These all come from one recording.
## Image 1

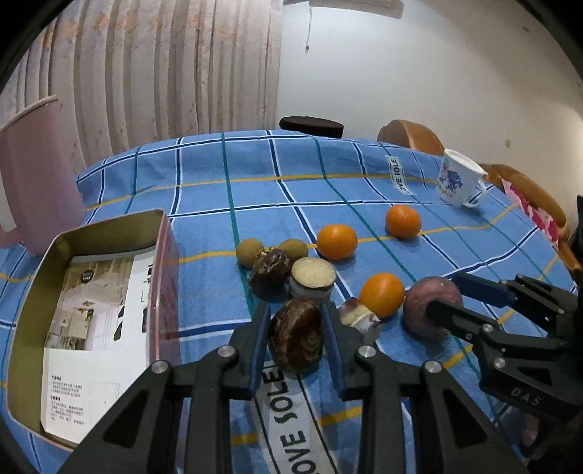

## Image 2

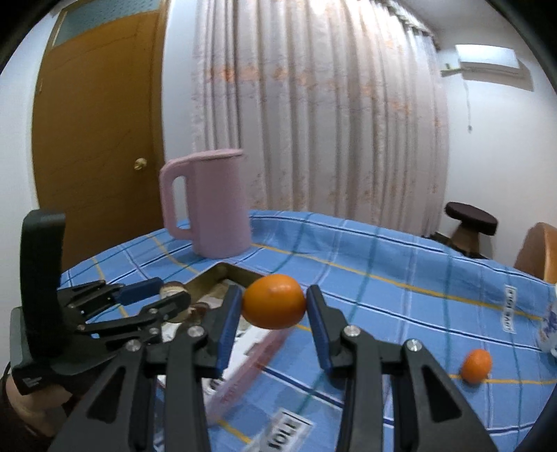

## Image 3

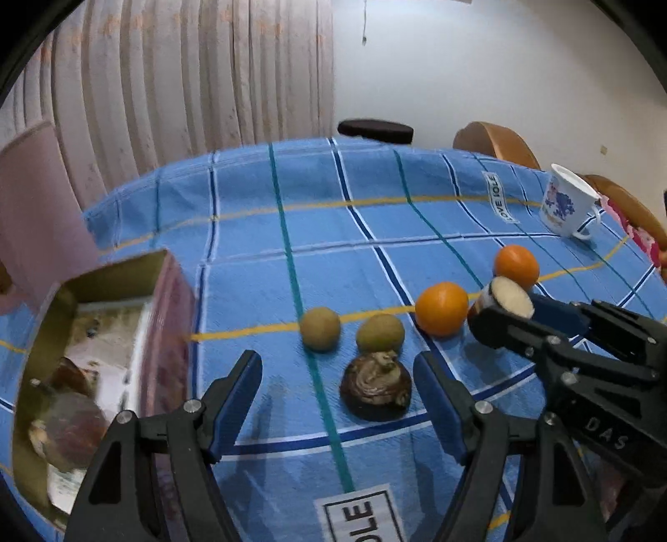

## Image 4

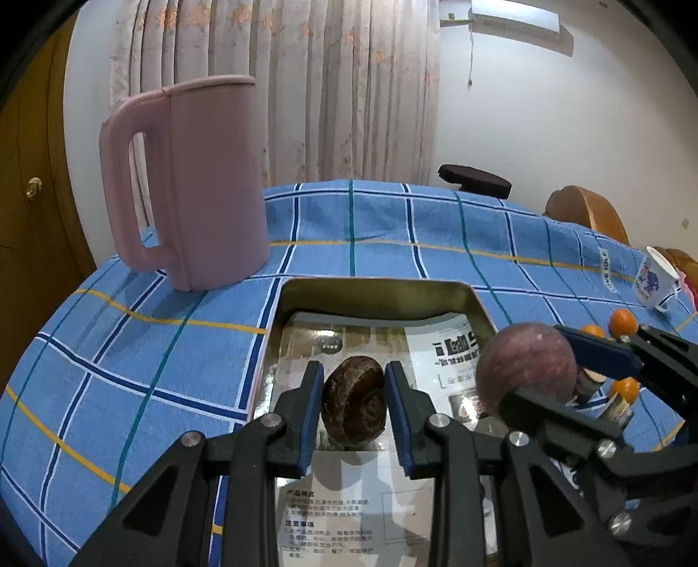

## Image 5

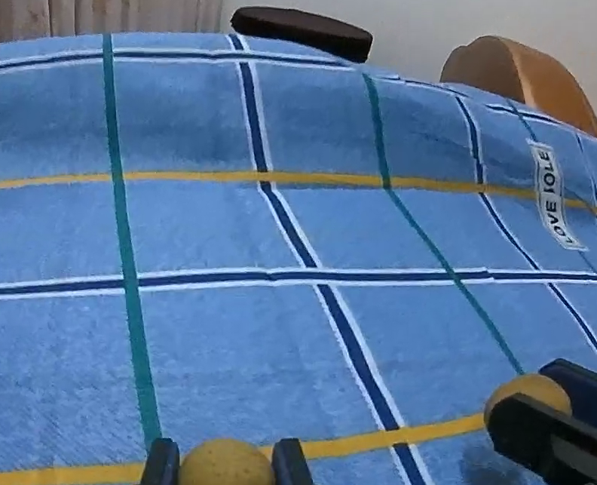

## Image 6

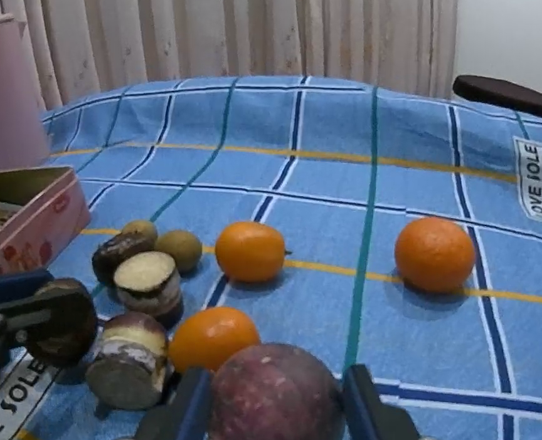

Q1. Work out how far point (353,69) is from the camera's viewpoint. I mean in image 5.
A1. 11.2 inches

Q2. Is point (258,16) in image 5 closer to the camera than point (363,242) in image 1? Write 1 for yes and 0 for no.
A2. 0

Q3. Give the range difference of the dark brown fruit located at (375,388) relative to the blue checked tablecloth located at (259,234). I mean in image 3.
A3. -5.1 inches

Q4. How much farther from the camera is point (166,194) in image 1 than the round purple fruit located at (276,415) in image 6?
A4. 7.1 inches

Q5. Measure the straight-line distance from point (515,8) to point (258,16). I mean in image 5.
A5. 54.4 inches

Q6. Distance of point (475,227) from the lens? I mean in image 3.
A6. 10.7 inches

